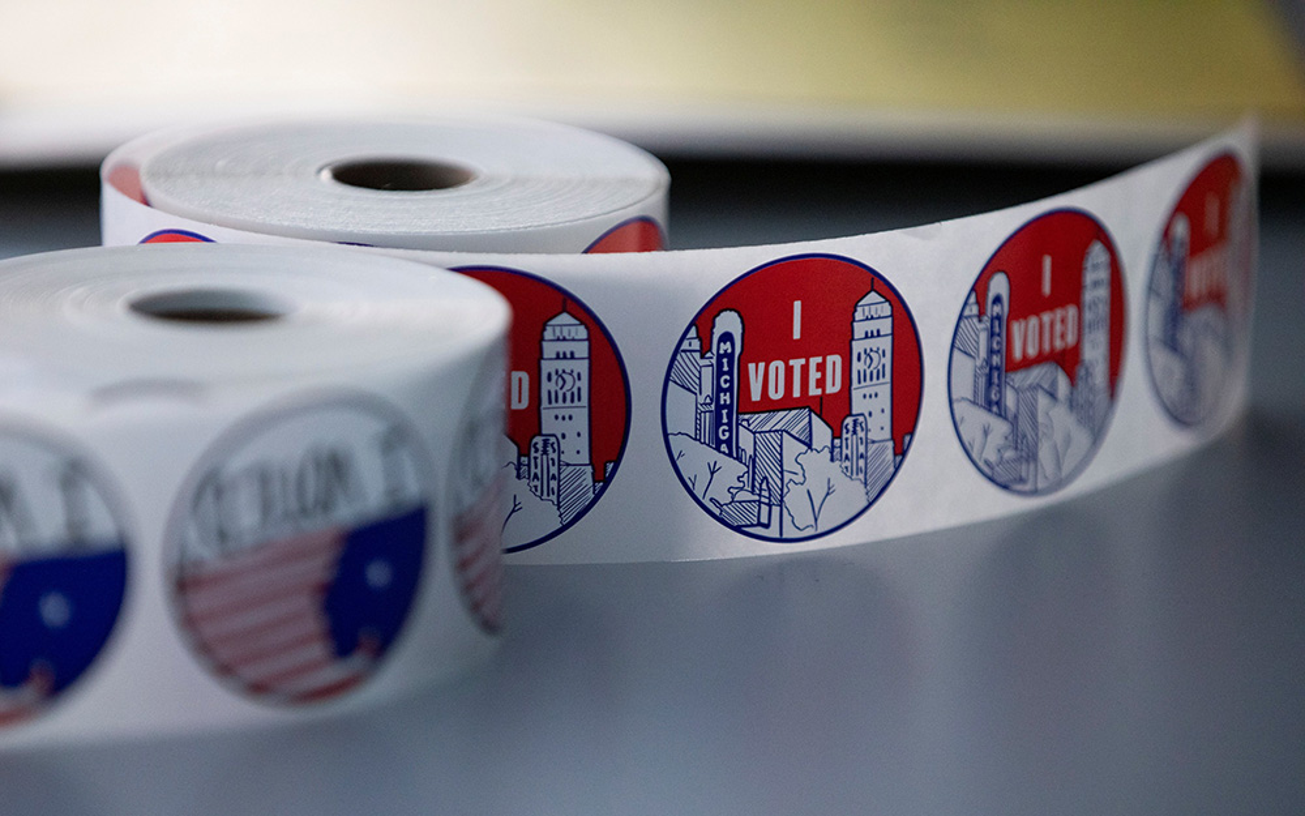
### What distance separates the hole in sticker roll seen at x=212, y=306 from the camera? I need it in mm.
413

### Need the farther of the sticker roll seen at x=775, y=333 and the surface at x=157, y=674 from the camera.
sticker roll seen at x=775, y=333

### dist the sticker roll seen at x=775, y=333 to the surface at x=1273, y=652? I need it in mm.
102

